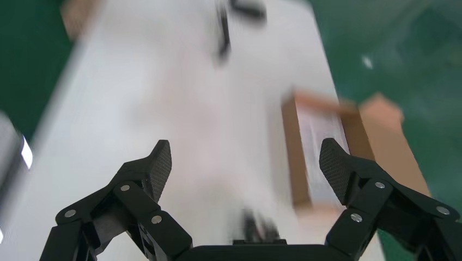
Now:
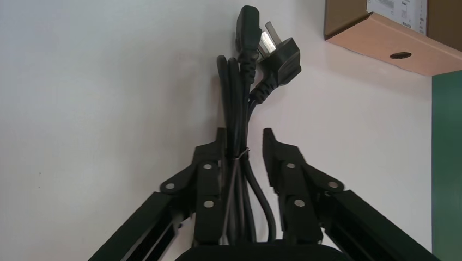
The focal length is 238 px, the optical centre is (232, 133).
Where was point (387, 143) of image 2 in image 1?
hidden
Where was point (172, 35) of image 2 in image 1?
[209, 205]
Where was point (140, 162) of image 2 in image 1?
out of view
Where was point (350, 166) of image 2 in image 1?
out of view
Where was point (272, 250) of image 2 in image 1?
on the gripper
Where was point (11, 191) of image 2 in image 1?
out of view
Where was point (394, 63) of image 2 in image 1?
hidden
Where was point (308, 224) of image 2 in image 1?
on the gripper
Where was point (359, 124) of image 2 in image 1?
hidden
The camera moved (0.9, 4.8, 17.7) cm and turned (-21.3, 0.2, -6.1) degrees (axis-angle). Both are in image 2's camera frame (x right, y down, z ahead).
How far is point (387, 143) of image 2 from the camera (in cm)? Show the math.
Same point in image 1: hidden, so can't triangulate
Depth by eye: about 28.5 cm
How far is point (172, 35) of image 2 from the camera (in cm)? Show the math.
Same point in image 1: (209, 205)
Lens distortion: small
Without the rotation = (209, 205) rotated by (21.3, -0.2, 6.1) degrees = (206, 112)
Parallax in y = 112 - 35 = 77 px
Pixels from centre = 112 - 133 = -21 px
Depth = (focal length * move down - pixels from centre * move ahead) / parallax = (238 * 4.8 - (-21) * 17.7) / 77 = (1142.4 - (-371.7)) / 77 = 1514.1 / 77 = 19.7 cm
